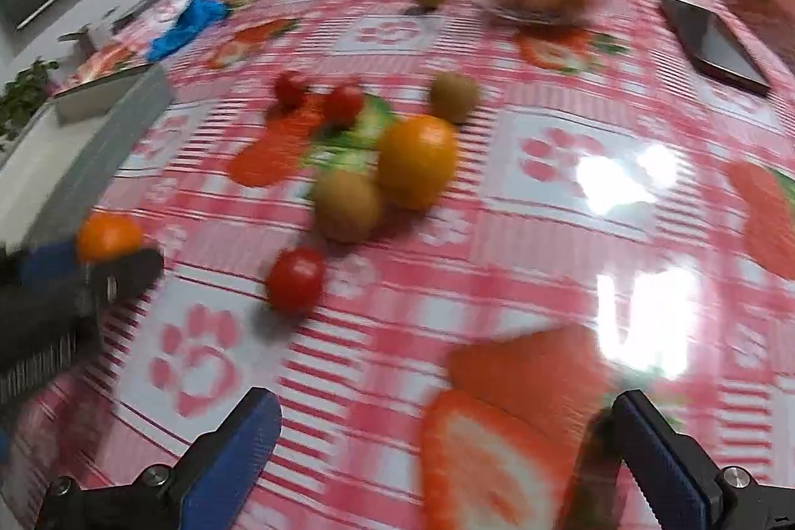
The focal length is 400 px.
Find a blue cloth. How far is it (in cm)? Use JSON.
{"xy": [201, 13], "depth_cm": 28.9}
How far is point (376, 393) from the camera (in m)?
0.117
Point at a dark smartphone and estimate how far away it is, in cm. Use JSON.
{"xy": [709, 42], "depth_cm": 22.7}
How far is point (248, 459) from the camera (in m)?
0.086
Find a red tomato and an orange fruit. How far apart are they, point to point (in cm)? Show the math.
Red tomato: pixel (294, 285), depth ≈ 11.9 cm
Orange fruit: pixel (109, 236), depth ≈ 12.5 cm
Gap in the image plane ≈ 9.9 cm
Depth gap = 12.5 − 11.9 = 0.6 cm
Distance = √(gap in the image plane² + depth gap²) = √(9.9² + 0.6²) = 9.9 cm
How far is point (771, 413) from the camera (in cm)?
10.2
